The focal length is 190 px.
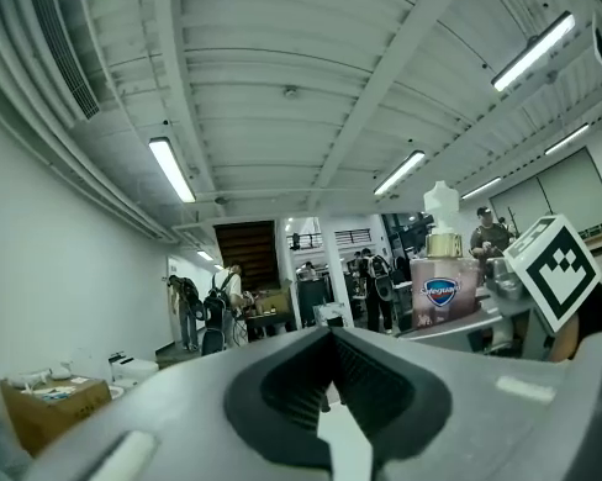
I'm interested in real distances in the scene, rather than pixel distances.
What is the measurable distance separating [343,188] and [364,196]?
28.08 inches

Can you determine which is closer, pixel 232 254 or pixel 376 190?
pixel 376 190

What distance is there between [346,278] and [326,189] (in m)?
1.868

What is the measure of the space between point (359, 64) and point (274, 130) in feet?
3.535

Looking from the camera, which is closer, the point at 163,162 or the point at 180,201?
the point at 163,162

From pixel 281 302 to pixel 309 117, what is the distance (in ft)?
9.136

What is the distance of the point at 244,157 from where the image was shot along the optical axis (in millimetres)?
2216

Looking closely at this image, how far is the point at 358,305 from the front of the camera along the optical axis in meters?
3.729

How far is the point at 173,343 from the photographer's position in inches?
126.92

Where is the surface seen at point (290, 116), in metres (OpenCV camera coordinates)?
(-0.138, -1.269, 1.702)

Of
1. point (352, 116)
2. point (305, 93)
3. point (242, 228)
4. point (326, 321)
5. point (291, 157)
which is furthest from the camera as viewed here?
point (242, 228)

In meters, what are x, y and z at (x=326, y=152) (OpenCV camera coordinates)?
(0.316, -1.181, 2.313)

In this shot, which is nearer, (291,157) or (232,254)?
(291,157)

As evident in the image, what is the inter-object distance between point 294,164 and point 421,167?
2.253m

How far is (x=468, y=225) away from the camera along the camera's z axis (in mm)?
3543

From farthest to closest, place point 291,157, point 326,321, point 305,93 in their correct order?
point 326,321 → point 291,157 → point 305,93

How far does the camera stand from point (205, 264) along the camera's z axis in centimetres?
564.9

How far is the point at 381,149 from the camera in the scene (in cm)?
231.5

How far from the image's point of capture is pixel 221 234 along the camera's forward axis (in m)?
3.908

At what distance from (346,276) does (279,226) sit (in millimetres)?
1730

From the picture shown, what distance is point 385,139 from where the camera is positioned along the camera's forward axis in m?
2.121

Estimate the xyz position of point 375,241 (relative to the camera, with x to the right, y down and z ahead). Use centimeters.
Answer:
(183.4, 2.2, 434.0)

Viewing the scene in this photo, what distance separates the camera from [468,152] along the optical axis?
228.7 cm
